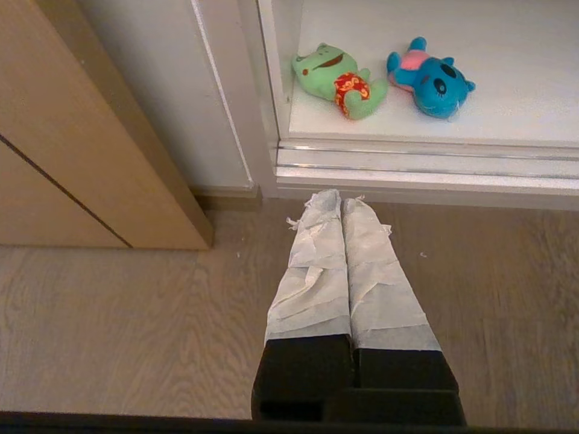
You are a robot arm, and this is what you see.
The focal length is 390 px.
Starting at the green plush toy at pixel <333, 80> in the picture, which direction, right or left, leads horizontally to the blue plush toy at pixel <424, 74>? right
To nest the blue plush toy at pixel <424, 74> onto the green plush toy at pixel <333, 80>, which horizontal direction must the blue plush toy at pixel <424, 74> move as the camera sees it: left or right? left
